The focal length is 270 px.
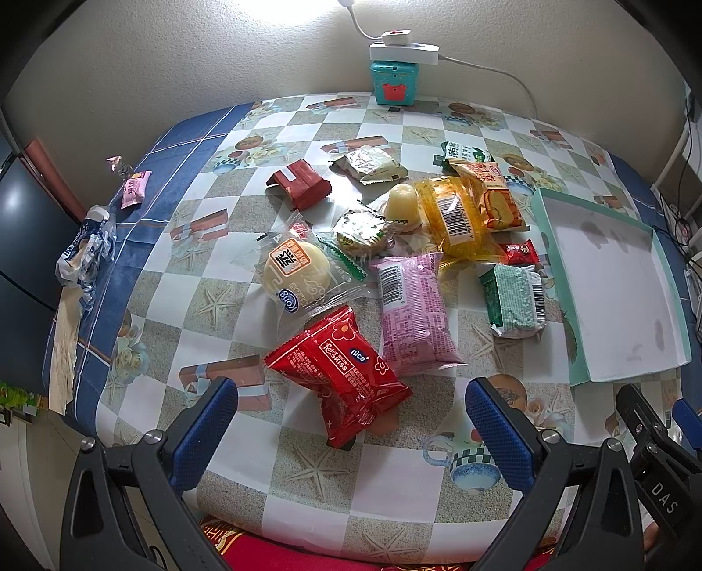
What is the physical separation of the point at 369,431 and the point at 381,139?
0.367 m

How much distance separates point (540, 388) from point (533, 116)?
553mm

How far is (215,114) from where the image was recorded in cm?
46.5

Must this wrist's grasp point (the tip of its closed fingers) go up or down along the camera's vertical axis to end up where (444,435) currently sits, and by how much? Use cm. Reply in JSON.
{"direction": "down", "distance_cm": 6.9}

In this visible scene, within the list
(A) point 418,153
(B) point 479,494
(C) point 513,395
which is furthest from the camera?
(A) point 418,153

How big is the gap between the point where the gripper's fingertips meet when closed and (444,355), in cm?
8.2

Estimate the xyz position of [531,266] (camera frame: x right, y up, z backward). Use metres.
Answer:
(0.178, 0.035, -0.219)

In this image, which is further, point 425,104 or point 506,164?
point 425,104

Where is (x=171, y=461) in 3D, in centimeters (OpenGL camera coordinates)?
(-5.3, -4.8, -5.6)

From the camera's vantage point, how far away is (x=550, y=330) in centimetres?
20.7

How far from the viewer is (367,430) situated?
19.0cm

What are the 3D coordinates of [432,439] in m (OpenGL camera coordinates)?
(0.064, -0.106, -0.182)

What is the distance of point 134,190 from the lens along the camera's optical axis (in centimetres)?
32.8

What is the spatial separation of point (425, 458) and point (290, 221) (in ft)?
0.857

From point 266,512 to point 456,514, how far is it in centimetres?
15.1

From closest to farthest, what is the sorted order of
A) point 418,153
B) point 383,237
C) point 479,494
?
point 479,494 < point 383,237 < point 418,153

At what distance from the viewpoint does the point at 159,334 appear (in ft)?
0.790

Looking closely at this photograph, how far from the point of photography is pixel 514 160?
0.310 meters

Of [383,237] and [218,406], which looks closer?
[218,406]

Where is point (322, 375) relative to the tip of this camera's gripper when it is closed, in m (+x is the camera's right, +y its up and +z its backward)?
(-0.018, -0.014, -0.042)

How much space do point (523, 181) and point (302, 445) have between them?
0.409 metres

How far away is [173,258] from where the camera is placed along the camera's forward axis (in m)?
0.283

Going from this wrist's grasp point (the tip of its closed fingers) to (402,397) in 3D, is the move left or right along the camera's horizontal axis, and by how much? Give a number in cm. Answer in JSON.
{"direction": "right", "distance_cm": 3.9}

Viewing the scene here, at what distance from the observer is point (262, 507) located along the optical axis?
0.535 ft

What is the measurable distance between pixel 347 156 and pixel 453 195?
146mm

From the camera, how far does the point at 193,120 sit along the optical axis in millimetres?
478

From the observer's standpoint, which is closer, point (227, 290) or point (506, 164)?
point (227, 290)
